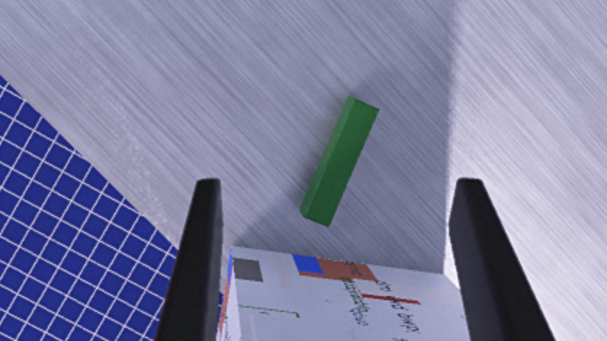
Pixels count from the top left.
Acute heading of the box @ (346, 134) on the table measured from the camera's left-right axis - 67°
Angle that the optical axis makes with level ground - 78°
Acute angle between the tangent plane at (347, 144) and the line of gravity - 90°
